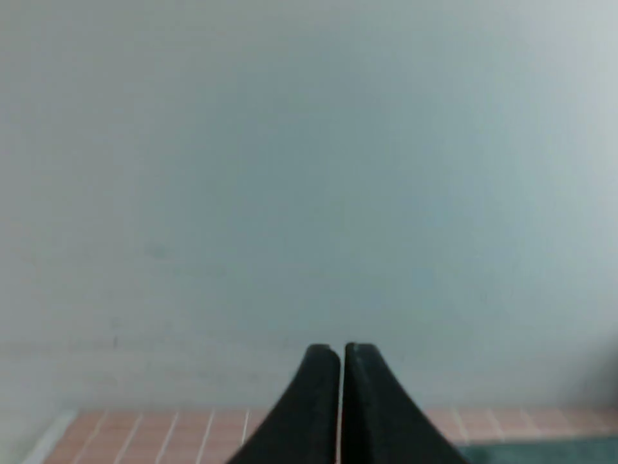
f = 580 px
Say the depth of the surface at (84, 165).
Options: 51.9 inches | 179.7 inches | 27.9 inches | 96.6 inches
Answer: 27.9 inches
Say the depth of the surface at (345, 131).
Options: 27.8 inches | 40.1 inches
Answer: 27.8 inches
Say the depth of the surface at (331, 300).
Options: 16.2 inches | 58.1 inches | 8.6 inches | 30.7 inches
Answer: 30.7 inches
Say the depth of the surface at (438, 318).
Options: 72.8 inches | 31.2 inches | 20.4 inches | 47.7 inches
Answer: 31.2 inches
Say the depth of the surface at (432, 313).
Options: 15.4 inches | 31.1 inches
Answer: 31.1 inches
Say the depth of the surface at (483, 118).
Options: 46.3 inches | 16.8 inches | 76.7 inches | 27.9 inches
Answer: 27.9 inches
